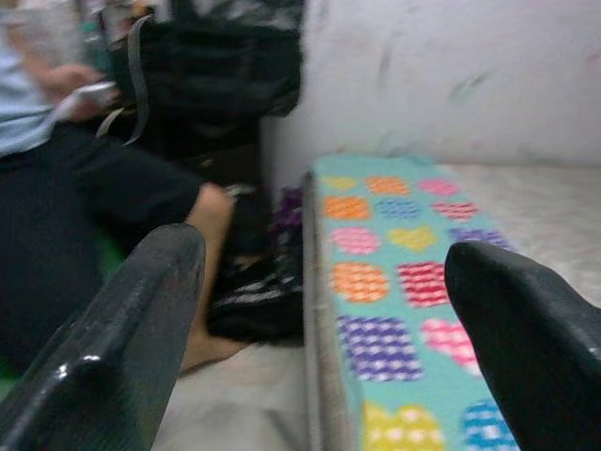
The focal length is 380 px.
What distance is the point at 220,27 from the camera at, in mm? 919 mm
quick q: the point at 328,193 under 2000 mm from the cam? Yep
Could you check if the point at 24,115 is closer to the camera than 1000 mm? Yep
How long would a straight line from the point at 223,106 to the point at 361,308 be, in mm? 618 mm
